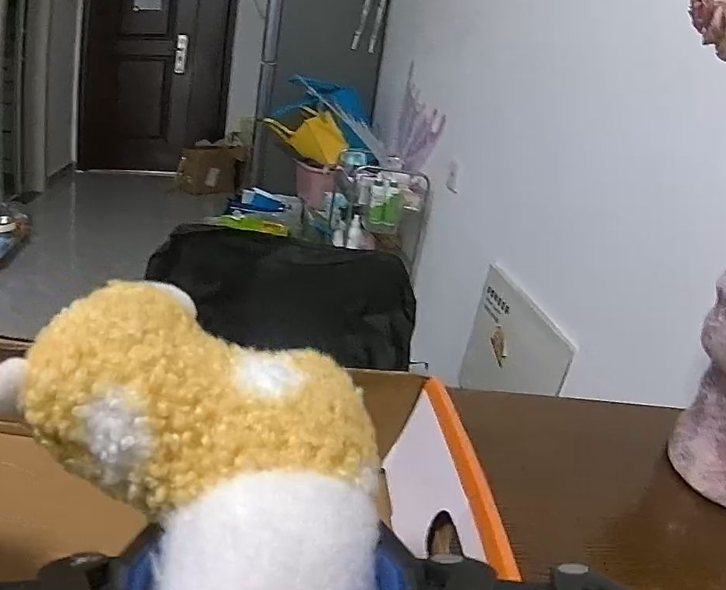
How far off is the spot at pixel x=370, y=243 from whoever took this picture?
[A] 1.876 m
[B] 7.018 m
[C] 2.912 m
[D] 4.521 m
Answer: [A] 1.876 m
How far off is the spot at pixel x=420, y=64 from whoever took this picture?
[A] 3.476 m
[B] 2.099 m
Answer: [B] 2.099 m
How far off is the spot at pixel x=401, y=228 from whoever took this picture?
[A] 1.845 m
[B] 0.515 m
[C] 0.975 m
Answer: [A] 1.845 m
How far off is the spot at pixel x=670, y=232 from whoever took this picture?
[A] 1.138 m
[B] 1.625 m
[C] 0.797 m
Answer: [C] 0.797 m
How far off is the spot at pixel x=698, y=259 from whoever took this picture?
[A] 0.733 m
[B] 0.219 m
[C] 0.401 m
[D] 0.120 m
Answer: [A] 0.733 m
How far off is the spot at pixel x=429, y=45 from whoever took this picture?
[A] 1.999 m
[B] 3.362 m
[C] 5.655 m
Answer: [A] 1.999 m
